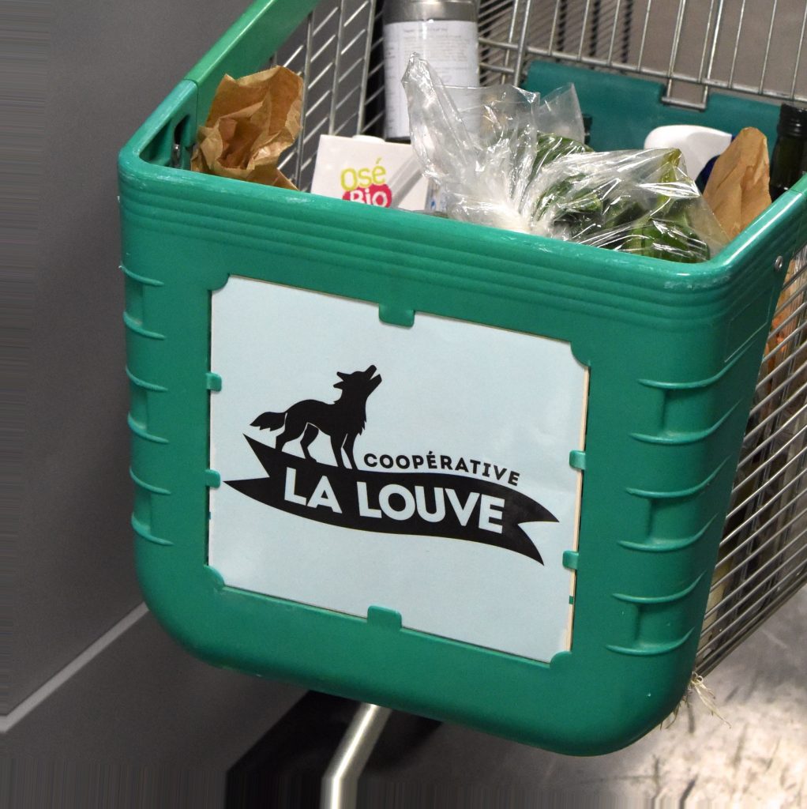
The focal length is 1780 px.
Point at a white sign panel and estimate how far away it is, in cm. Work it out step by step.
Location: (396, 465)
Endpoints: (212, 362), (571, 575)
Span in the image = sqrt((571 - 212)**2 + (575 - 362)**2) = 417 px
Real span ~ 33.2 cm
Distance from the camera = focal length * real span / span in the image = 1780 * 33.2 / 417 = 141.7 cm
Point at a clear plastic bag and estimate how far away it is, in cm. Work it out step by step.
Location: (550, 171)
Endpoints: (410, 112), (726, 241)
Span in the image = sqrt((726 - 410)**2 + (241 - 112)**2) = 341 px
Real span ~ 28.3 cm
Distance from the camera = focal length * real span / span in the image = 1780 * 28.3 / 341 = 147.7 cm
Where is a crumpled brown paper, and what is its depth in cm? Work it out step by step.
Location: (250, 128)
Endpoints: (220, 176), (288, 69)
Span in the image = sqrt((288 - 220)**2 + (176 - 69)**2) = 127 px
Real span ~ 11.1 cm
Distance from the camera = focal length * real span / span in the image = 1780 * 11.1 / 127 = 155.6 cm
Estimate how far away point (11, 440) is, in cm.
178.1
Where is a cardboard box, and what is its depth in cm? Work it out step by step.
Location: (365, 171)
Endpoints: (317, 159), (427, 188)
Span in the image = sqrt((427 - 317)**2 + (188 - 159)**2) = 114 px
Real span ~ 11.1 cm
Distance from the camera = focal length * real span / span in the image = 1780 * 11.1 / 114 = 173.3 cm
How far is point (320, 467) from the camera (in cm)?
143.5
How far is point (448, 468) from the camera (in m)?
1.40
